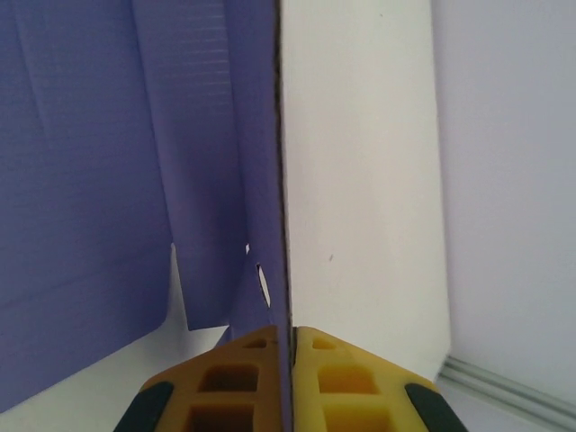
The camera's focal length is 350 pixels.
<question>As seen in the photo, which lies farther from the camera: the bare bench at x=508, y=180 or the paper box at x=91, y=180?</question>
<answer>The bare bench.</answer>
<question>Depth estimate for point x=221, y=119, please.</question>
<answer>18.0 centimetres.</answer>
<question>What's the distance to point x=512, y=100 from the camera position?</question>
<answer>37.1 centimetres.</answer>
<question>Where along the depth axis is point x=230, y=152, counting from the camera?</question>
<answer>18.6 centimetres.</answer>
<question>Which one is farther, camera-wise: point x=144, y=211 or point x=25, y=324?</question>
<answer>Point x=144, y=211.</answer>
